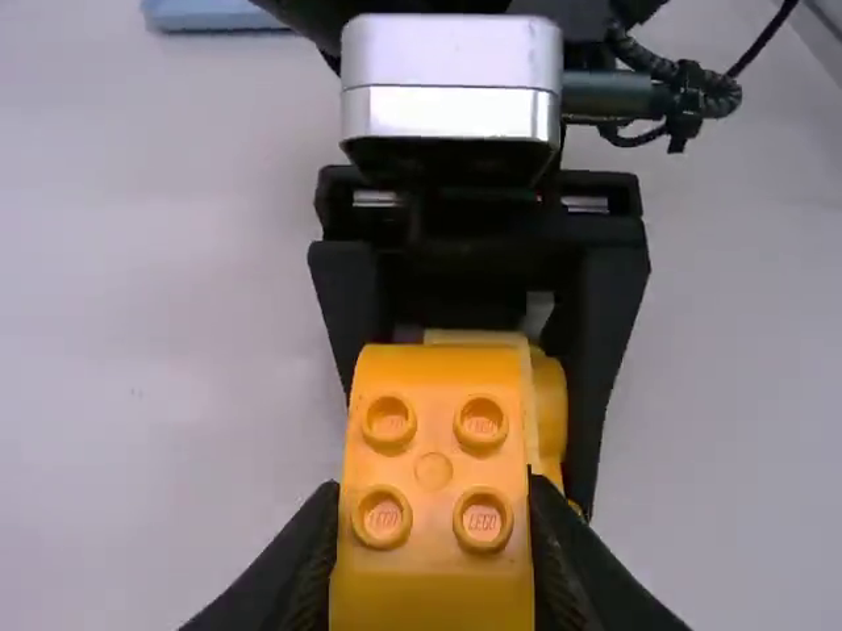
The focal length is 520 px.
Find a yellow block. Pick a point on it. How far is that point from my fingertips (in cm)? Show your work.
Where the fingertips would meet: at (434, 506), depth ≈ 9.5 cm
Yellow block: at (434, 555), depth ≈ 8.1 cm
Ahead = object depth - fingertip depth = 8.1 - 9.5 = -1.4 cm
Right of the fingertips ≈ 0.0 cm
Down from the fingertips ≈ 0.3 cm
Total distance = √(ahead² + right² + down²) = √((-1.4)² + 0.0² + 0.3²) = 1.4 cm
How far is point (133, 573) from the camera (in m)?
0.158
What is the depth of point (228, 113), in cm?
32.3
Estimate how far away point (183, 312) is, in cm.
22.3
